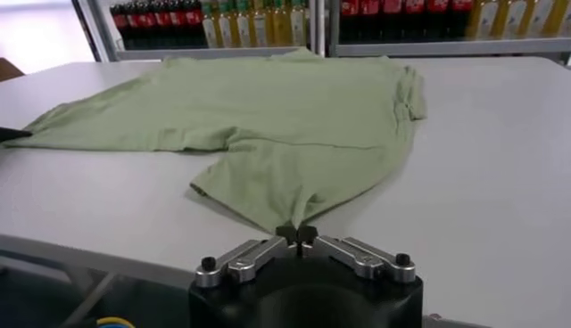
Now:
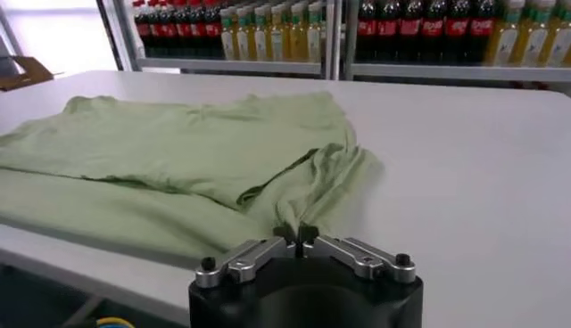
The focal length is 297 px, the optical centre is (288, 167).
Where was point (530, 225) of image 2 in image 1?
[527, 178]
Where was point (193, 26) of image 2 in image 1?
[172, 14]
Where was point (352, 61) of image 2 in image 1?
[337, 42]
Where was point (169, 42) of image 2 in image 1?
[149, 32]
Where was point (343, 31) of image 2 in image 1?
[326, 12]
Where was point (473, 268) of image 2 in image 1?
[477, 219]
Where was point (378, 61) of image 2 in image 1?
[363, 42]
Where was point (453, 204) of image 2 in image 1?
[452, 164]
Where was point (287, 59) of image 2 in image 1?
[271, 44]
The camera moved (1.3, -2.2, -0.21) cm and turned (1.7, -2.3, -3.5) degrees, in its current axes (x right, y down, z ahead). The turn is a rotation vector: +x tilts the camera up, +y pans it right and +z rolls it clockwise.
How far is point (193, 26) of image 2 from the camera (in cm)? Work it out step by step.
Same point in image 1: (172, 14)
Lens distortion: small
Corrected for the turn = (172, 14) rotated by (-1.7, 2.3, 3.5) degrees = (196, 21)
Disparity in y = 21 - 26 = -5 px, too small to triangulate
Estimated depth ≈ 123.1 cm
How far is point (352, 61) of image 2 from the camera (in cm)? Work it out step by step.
Same point in image 1: (337, 42)
Lens distortion: small
Corrected for the turn = (337, 42) rotated by (-1.7, 2.3, 3.5) degrees = (356, 55)
Disparity in y = 55 - 61 = -6 px, too small to triangulate
Estimated depth ≈ 108.3 cm
